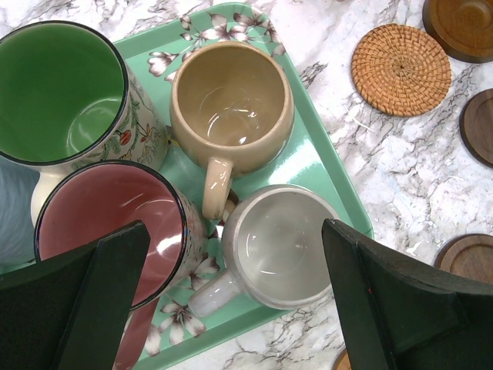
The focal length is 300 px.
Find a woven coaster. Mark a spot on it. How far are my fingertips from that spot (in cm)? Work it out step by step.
Where the fingertips would meet: at (234, 226), depth ≈ 14.9 cm
Woven coaster: at (401, 72), depth ≈ 31.8 cm
Forward = object depth - fingertip depth = 31.8 - 14.9 = 16.9 cm
Right of the fingertips ≈ 16.9 cm
Down from the fingertips ≈ -14.2 cm
Straight-line distance = √(forward² + right² + down²) = √(16.9² + 16.9² + (-14.2)²) = 27.8 cm
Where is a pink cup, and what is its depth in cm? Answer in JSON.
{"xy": [108, 194], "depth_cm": 20.4}
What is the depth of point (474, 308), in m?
0.05
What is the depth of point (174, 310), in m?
0.27
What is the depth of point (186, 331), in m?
0.27
